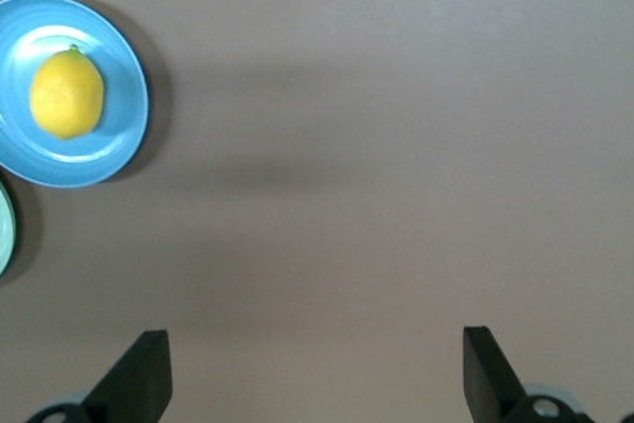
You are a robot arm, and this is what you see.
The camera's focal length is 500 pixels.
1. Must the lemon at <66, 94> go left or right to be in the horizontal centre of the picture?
Right
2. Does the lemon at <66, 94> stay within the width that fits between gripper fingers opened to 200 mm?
Yes
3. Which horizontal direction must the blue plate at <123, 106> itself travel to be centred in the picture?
Right
